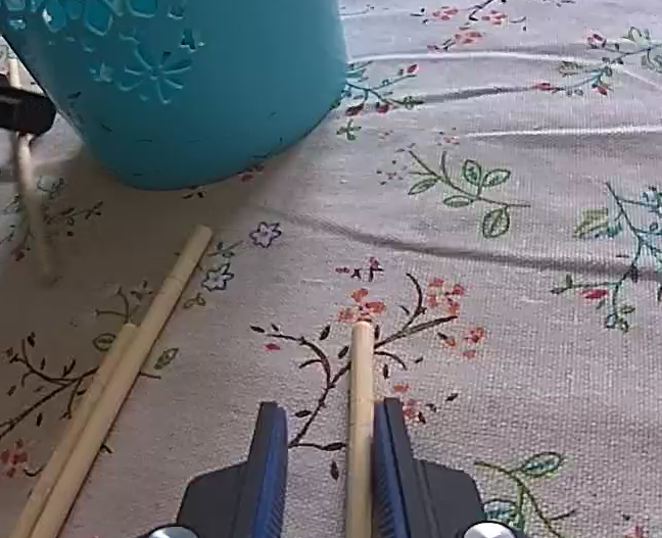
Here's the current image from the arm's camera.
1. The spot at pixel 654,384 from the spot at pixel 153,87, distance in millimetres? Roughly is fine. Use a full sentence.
Measured point to point, the spot at pixel 654,384 and the spot at pixel 153,87 are 146 millimeters apart.
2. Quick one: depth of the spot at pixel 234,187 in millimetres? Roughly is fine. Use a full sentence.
Looking through the camera, the spot at pixel 234,187 is about 192 millimeters away.
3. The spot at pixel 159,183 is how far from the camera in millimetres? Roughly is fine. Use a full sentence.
In this image, the depth of the spot at pixel 159,183 is roughly 196 millimeters.
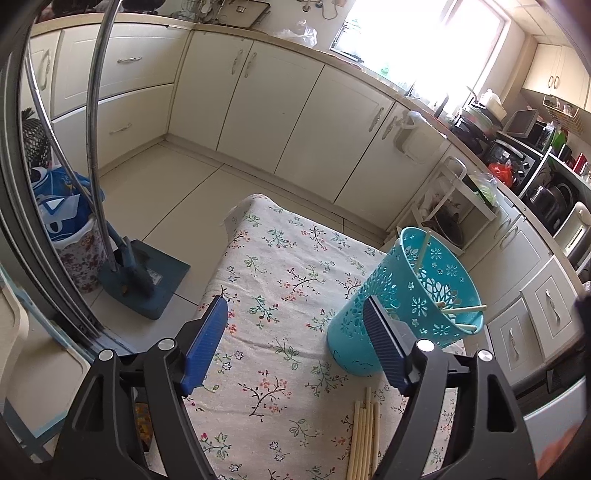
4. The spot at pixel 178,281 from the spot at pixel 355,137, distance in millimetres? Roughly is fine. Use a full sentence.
Measured point to point, the spot at pixel 178,281 and the spot at pixel 355,137 are 995 millimeters apart.
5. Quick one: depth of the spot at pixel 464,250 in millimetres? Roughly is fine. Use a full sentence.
Looking through the camera, the spot at pixel 464,250 is about 999 millimeters away.
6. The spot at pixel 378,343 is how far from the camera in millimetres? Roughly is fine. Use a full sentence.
In this image, the depth of the spot at pixel 378,343 is roughly 89 millimeters.
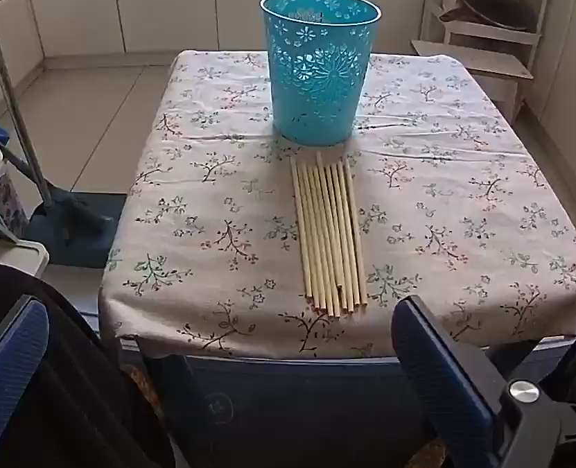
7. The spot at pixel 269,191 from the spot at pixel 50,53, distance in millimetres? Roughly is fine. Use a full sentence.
Measured point to point, the spot at pixel 269,191 and the spot at pixel 50,53 are 1512 millimeters apart.
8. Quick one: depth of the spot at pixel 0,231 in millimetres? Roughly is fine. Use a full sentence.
Looking through the camera, the spot at pixel 0,231 is about 462 millimeters away.
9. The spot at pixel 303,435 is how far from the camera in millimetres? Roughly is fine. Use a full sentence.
In this image, the depth of the spot at pixel 303,435 is roughly 668 millimeters.
